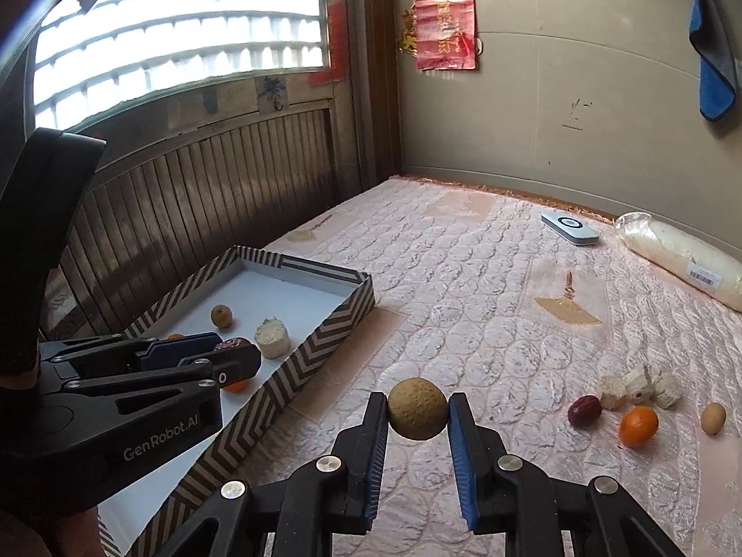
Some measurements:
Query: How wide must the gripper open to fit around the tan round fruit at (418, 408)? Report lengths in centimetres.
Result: My estimate is 2.2 centimetres.
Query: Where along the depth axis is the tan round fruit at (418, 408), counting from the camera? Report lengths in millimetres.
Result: Approximately 110 millimetres.
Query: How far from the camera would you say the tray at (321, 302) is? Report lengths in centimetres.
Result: Approximately 32.5 centimetres.
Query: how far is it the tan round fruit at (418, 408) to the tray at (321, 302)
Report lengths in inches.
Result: Straight line: 9.5 inches.
